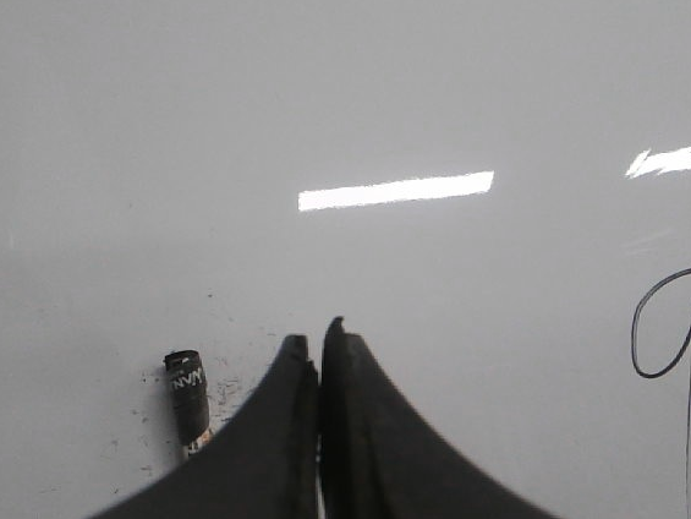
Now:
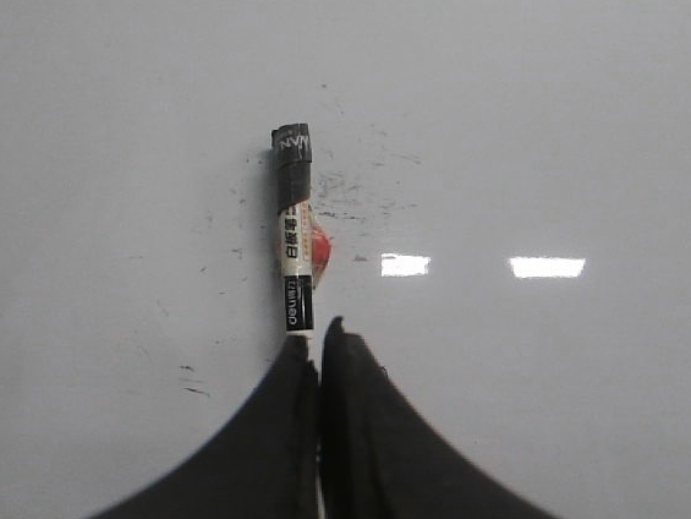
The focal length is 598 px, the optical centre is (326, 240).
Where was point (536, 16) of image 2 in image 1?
[403, 204]
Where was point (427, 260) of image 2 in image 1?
hidden
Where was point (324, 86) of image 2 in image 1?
[210, 296]
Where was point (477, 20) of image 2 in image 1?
[349, 214]
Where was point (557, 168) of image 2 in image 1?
[433, 345]
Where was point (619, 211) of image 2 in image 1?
[489, 376]
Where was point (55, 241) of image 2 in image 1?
out of view
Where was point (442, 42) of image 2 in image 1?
[318, 239]
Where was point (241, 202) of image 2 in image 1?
[144, 421]
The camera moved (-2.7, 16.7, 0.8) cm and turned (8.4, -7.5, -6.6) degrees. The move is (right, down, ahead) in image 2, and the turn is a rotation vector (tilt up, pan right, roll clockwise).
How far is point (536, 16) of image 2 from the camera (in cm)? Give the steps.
In image 1: (403, 204)
Lens distortion: small
Corrected for the turn = (403, 204) rotated by (-8.4, 7.5, 6.6) degrees = (483, 306)
Shift in y = 306 - 16 = 290 px
Pixels from centre = 306 - 240 = 66 px
Depth = (focal length * move down - pixels from centre * move ahead) / shift = (598 * 16.7 - 66 * 0.8) / 290 = (9986.6 - 52.8) / 290 = 9933.8 / 290 = 34.3 cm
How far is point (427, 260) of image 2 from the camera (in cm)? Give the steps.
In image 1: hidden, so can't triangulate
Depth by eye ≈ 33.2 cm
